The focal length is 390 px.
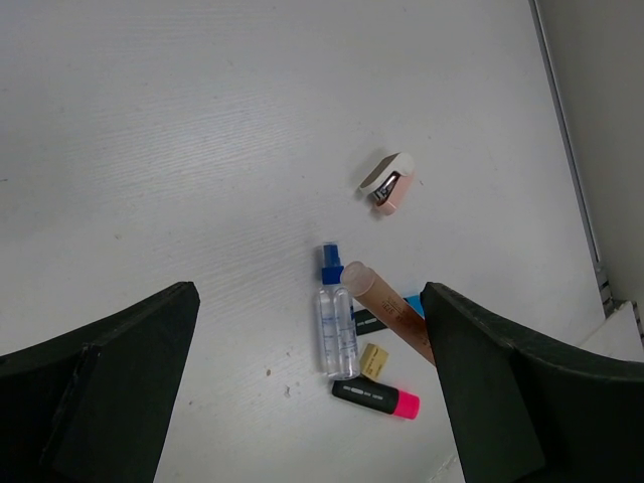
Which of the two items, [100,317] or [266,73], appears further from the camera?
[266,73]

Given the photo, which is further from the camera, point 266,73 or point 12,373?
point 266,73

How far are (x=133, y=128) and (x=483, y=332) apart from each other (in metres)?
0.314

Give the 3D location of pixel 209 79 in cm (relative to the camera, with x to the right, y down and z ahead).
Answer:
(-10.2, -14.8, 34.6)

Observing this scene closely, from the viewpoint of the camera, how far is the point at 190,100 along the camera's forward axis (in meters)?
0.337

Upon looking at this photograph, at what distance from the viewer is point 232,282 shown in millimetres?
347

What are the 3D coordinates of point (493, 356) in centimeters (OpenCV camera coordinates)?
(3.8, 2.4, 8.7)

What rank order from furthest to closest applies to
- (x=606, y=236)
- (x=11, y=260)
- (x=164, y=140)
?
(x=606, y=236)
(x=164, y=140)
(x=11, y=260)

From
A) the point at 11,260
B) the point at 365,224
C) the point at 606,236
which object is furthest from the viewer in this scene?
the point at 606,236

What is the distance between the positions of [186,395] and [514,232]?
0.461 metres

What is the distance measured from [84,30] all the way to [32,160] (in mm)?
109

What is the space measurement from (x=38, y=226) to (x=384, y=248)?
0.311m

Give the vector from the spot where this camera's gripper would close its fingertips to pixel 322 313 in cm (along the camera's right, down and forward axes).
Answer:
(0.4, 4.8, 23.1)

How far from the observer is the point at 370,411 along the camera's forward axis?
1.350ft

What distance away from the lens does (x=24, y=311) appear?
27.3cm

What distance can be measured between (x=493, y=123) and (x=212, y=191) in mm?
399

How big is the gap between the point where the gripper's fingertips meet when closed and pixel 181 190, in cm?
22.2

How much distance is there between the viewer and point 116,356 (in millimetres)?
92

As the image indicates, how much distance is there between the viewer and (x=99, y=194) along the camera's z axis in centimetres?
29.9

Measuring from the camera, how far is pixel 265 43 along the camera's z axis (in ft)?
1.226

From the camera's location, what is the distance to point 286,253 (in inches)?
14.71

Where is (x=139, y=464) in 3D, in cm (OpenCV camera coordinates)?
(-4.9, 5.7, 10.3)

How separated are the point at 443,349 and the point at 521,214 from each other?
500 mm

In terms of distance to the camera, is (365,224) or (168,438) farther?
(365,224)

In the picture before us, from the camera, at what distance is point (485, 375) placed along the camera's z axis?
0.092m

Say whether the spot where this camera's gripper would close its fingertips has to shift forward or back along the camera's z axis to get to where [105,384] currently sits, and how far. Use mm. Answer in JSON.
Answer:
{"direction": "back", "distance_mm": 62}

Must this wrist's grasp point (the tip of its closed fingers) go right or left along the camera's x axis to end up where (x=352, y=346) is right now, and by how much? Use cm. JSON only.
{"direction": "right", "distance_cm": 3.2}
